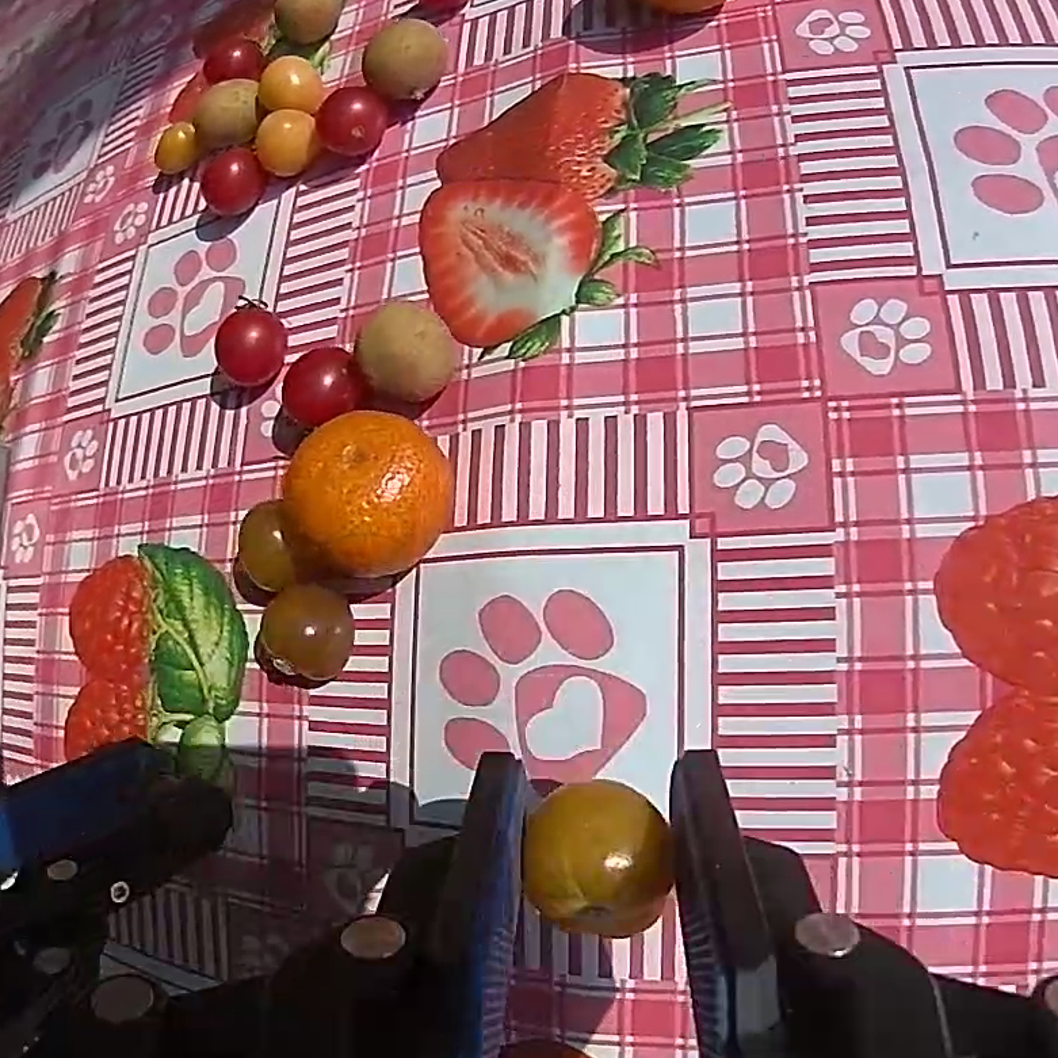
From the image, the width of the mandarin seen at (x=369, y=484) is estimated at 3.6 cm.
Between the red tomato seen at (x=324, y=386) and the small yellow tomato seen at (x=595, y=839), the one closer to the camera is the small yellow tomato.
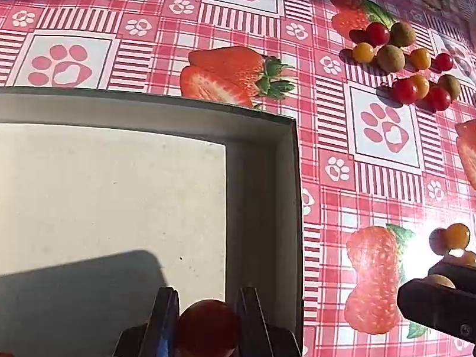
From the image, the width of the red tomato seen at (x=209, y=327) is estimated at 2.1 cm.
Between the red tomato seen at (x=209, y=327) and the white tray seen at (x=68, y=204), the one closer to the camera is the red tomato.
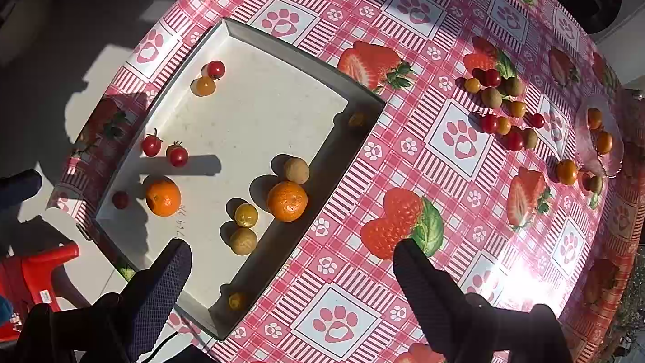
From the image, the width of the orange fruit seen at (x=287, y=198) is estimated at 3.6 cm.
Between the tray seen at (x=279, y=104) and the orange fruit seen at (x=287, y=198), the one closer to the camera is the orange fruit.
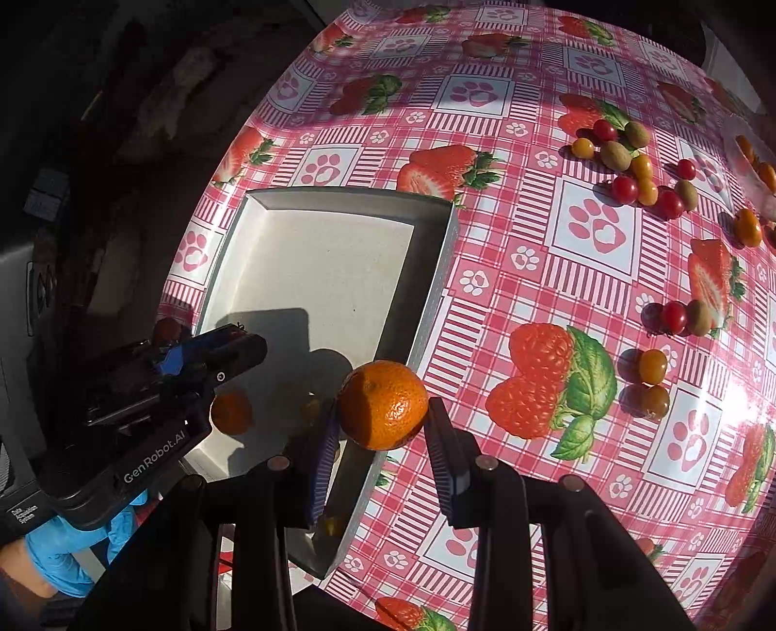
From the image, the width of the larger orange fruit seen at (x=383, y=399) is estimated at 3.5 cm.
Between the yellow fruit seen at (x=583, y=147) and the larger orange fruit seen at (x=383, y=399), the one closer to the camera is the larger orange fruit.
